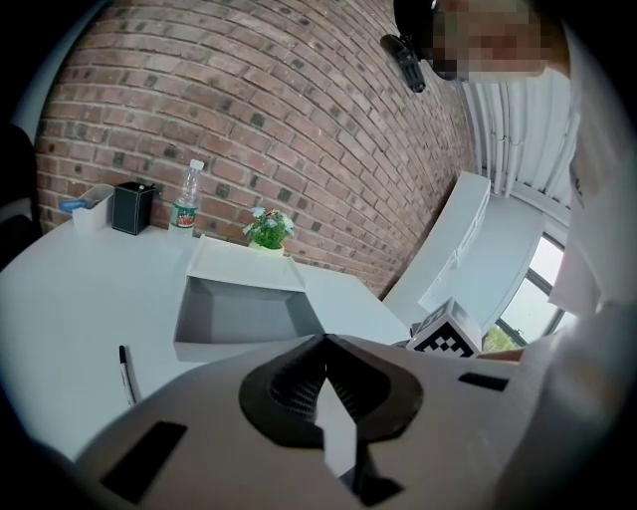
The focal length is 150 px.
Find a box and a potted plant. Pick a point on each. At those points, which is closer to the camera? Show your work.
Box: pixel (244, 295), depth ≈ 29.4 cm
Potted plant: pixel (271, 227), depth ≈ 41.4 cm
Depths: 29.4 < 41.4
Closer to the camera: box
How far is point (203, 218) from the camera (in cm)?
40.0
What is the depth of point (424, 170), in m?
0.76
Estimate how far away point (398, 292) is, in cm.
115.9
